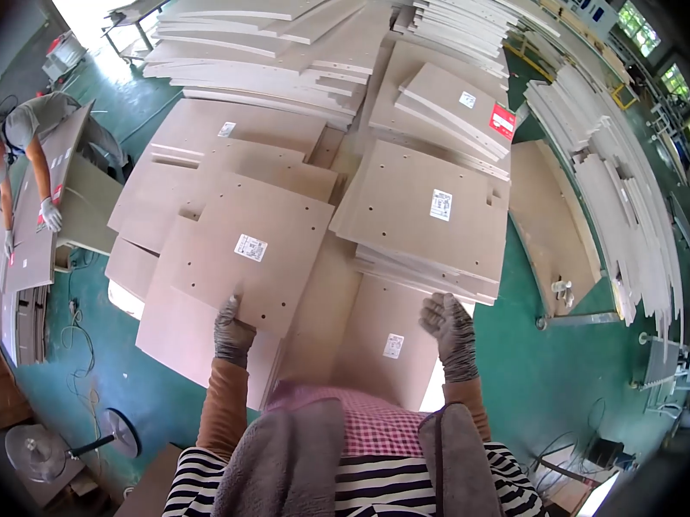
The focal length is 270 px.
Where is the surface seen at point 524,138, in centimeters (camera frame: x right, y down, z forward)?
(128.7, -83.9, 142.0)

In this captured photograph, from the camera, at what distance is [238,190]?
0.52 meters

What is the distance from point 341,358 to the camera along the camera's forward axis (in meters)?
0.63

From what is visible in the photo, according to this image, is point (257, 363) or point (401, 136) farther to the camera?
point (401, 136)

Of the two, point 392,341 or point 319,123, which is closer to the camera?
point 392,341

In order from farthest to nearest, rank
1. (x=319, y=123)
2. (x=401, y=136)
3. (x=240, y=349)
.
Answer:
(x=319, y=123), (x=401, y=136), (x=240, y=349)

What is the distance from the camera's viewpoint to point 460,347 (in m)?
0.39

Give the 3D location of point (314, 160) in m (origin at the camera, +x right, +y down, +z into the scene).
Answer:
(-0.087, -0.283, 0.724)

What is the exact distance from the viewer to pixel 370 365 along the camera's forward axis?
2.053 feet

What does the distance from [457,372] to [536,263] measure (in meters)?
1.34

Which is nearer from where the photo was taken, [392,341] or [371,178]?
[371,178]

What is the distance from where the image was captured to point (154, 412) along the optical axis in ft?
3.73

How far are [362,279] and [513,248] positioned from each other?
126.4 cm

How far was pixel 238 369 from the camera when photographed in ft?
1.38

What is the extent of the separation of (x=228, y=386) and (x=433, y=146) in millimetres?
715

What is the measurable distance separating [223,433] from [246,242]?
14.14 inches

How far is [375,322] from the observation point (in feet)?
2.13

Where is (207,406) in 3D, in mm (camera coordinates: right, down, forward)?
(-232, 257, 358)

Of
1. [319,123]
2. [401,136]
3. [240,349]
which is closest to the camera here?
[240,349]

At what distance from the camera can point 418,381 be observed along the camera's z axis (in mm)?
621

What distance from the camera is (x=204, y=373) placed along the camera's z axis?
464 millimetres

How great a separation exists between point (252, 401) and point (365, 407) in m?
0.23

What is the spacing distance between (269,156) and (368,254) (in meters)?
0.35
